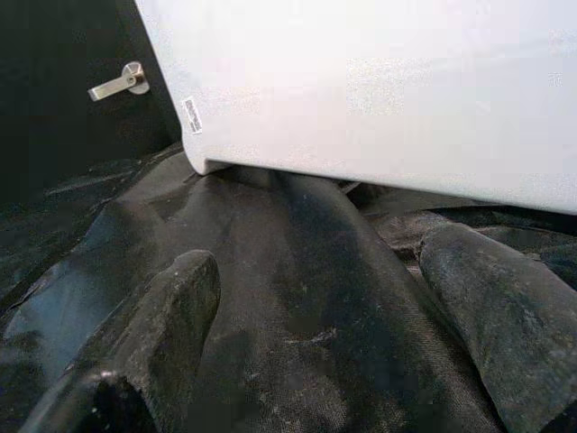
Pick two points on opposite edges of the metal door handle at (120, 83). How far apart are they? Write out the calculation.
Actual size ≈ 11.5 cm
Endpoints: (89, 95), (144, 75)
Apparent size = √((144 − 89)² + (95 − 75)²) = 59 px
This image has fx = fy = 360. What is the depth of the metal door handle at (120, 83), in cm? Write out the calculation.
Depth = focal length × actual size / apparent size = 360 × 11.5 / 59 = 70.2 cm
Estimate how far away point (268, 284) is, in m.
0.18
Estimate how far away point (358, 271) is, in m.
0.14
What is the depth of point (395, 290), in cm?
12.4
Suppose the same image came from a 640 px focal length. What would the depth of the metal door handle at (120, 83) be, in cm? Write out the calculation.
Depth = focal length × actual size / apparent size = 640 × 11.5 / 59 = 124.7 cm
